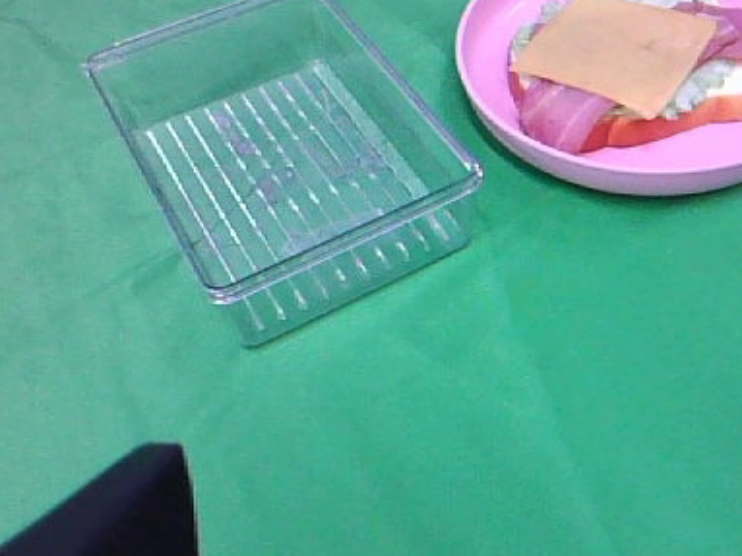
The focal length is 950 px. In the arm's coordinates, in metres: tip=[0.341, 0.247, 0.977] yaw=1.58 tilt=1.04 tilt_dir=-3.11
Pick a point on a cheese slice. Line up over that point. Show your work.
Cheese slice: at (628, 53)
Where the gripper would land: below the picture
Gap right in the picture ~ 0.074 m
Gap up in the picture ~ 0.352 m
Picture right, in the arm's axes = (cos(yaw), sin(yaw)) = (cos(1.58), sin(1.58)) = (-0.009, 1.000)
Picture up, in the arm's axes = (-sin(yaw), cos(yaw)) = (-1.000, -0.009)
Move = gap right * picture right + gap up * picture up = 0.074 * (-0.009, 1.000) + 0.352 * (-1.000, -0.009) = (-0.353, 0.071) m
Target = tip + move = (0.341, 0.247) + (-0.353, 0.071) = (-0.012, 0.318) m
Distance to move = sqrt((-0.353)**2 + 0.071**2) = 0.360 m
Lined up before moving (within 0.02 m)? 0.360 >= 0.02, so no
